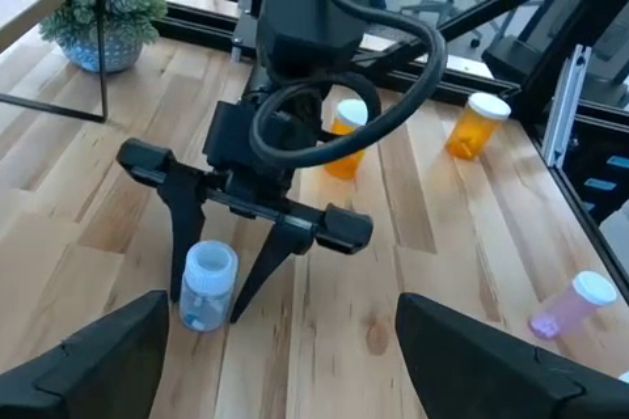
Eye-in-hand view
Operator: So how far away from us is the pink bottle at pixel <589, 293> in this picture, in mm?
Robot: 312 millimetres.
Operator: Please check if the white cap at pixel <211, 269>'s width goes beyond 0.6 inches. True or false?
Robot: True.
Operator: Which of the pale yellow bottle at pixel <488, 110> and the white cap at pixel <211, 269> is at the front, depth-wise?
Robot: The white cap sits closer.
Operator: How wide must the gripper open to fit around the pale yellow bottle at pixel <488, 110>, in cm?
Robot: Maybe 4.0 centimetres.
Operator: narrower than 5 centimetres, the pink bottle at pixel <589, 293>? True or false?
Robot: True.
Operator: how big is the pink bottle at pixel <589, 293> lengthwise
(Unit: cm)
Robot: About 6.6 centimetres, I think.
